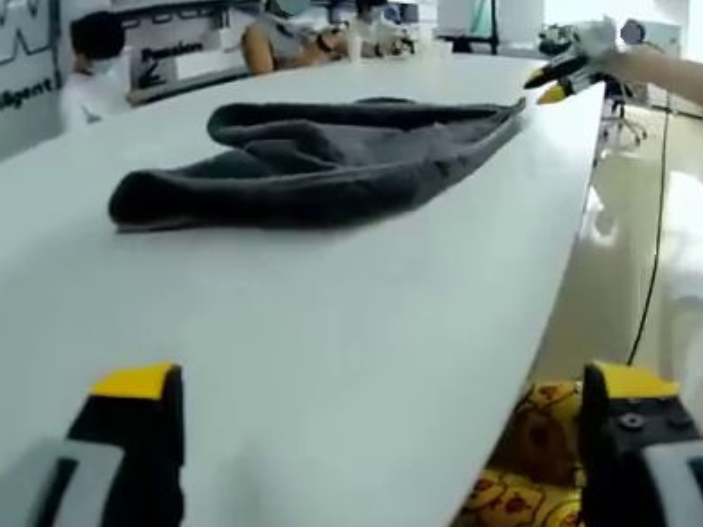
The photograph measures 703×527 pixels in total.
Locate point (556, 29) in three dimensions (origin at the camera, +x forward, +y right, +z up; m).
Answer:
(3.107, 2.238, 2.527)

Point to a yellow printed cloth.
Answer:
(528, 520)

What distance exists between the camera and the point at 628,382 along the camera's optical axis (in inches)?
3.25

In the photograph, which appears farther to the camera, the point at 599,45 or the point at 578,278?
the point at 578,278

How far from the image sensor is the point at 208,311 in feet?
0.726

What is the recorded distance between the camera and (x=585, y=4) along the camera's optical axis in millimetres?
4012

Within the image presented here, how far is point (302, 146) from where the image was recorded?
1.066 feet

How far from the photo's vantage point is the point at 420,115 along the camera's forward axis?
1.660 feet

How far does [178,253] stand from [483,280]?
225 mm

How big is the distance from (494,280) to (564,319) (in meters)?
1.319

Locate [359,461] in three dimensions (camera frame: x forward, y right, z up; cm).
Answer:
(13.8, 0.1, -8.1)

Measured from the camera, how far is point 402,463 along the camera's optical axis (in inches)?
5.34

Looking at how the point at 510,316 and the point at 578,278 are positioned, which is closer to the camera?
the point at 510,316

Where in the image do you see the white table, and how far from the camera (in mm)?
(286,357), 188 mm

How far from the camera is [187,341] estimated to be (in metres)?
0.200

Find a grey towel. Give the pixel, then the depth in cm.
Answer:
(320, 153), 32.4 cm

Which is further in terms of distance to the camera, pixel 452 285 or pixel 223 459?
pixel 452 285

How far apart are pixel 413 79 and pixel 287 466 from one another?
101.8 cm

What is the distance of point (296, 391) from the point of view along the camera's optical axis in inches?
6.71

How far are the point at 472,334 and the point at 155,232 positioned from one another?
0.903 ft
